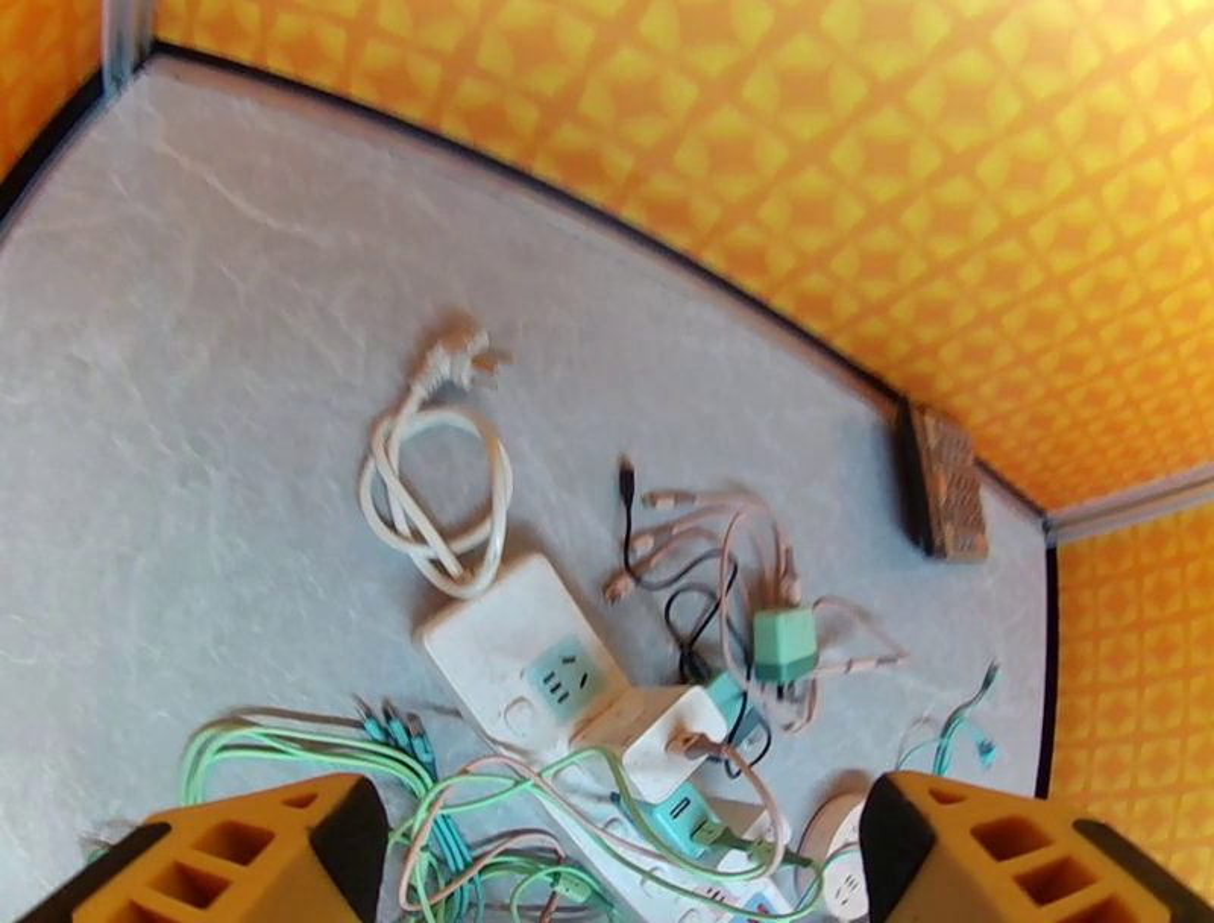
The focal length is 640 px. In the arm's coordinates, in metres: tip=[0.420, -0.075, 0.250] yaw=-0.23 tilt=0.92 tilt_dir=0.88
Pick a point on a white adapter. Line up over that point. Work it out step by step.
White adapter: pixel (669, 730)
Going straight down, the gripper lands at: (371, 712)
Gap right in the picture ≈ 0.116 m
Gap up in the picture ≈ -0.003 m
Picture right, in the arm's axes = (cos(yaw), sin(yaw)) = (cos(-0.23), sin(-0.23)) = (0.974, -0.228)
Picture up, in the arm's axes = (-sin(yaw), cos(yaw)) = (0.228, 0.974)
Move = gap right × picture right + gap up × picture up = 0.116 × (0.974, -0.228) + (-0.003) × (0.228, 0.974) = (0.112, -0.029) m
New position = tip + move = (0.420, -0.075) + (0.112, -0.029) = (0.532, -0.104) m
Length of the move = √(0.112² + (-0.029)²) = 0.116 m
Already lined up (within 0.02 m)? 0.116 ≥ 0.02, so no
